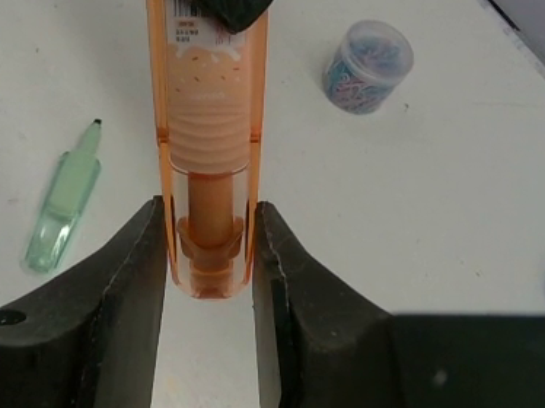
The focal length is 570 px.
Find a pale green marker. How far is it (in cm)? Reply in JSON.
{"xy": [77, 168], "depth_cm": 38.7}
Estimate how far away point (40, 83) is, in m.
0.422
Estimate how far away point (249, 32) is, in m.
0.124
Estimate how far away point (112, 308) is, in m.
0.080
